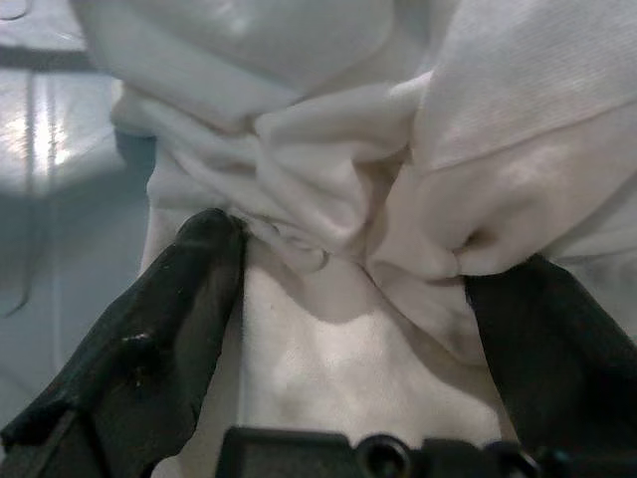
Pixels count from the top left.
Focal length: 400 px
1. Depth to pixel (467, 327), please. Measure in inches. A rough figure will do.
Close to 4 inches.
2. depth of pixel (94, 460)
Measure in inches. A rough figure will do.
Maybe 4 inches.
3. From pixel (40, 447), how far is pixel (467, 327) (inches)? A rough figure will do.
I'd say 4 inches.
